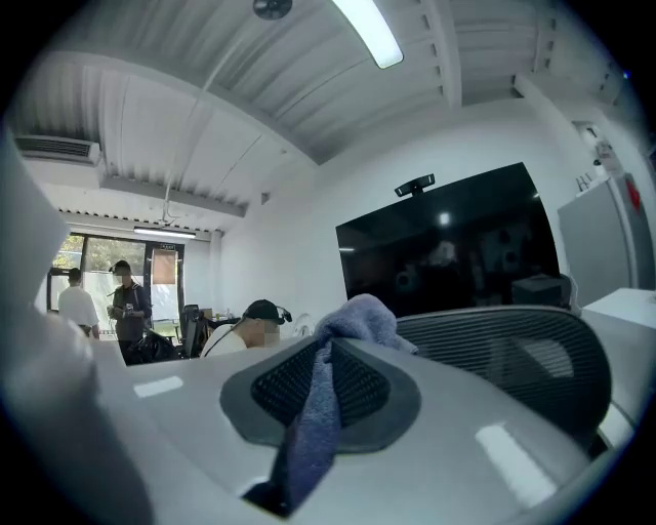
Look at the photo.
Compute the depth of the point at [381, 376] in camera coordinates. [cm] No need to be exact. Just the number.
6

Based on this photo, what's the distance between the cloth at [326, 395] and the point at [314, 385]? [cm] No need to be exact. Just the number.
1

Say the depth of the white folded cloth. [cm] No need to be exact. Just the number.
white folded cloth not visible

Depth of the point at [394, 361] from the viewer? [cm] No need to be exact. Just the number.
7

